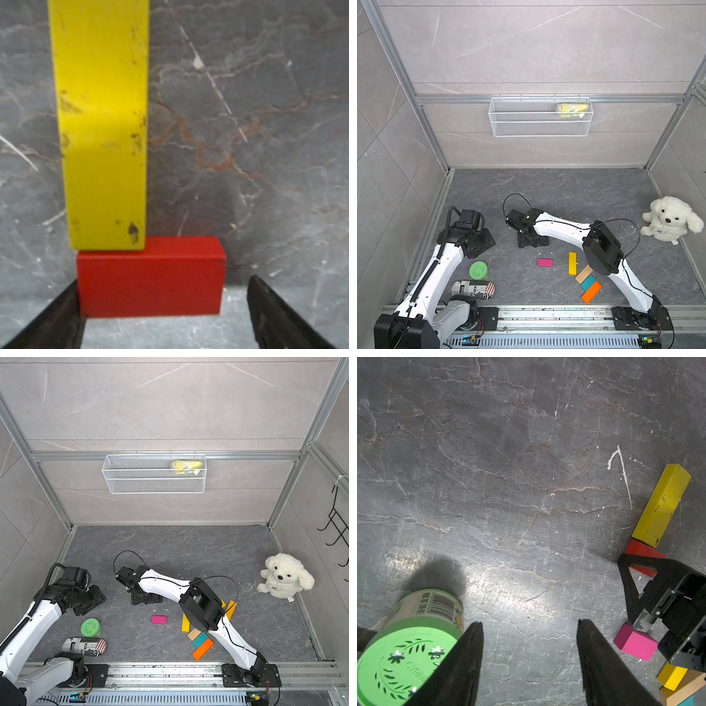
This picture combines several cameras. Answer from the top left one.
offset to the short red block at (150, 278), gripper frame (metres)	left: 0.009, up: 0.020 and back: 0.011
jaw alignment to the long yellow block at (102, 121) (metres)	left: 0.023 and up: 0.074
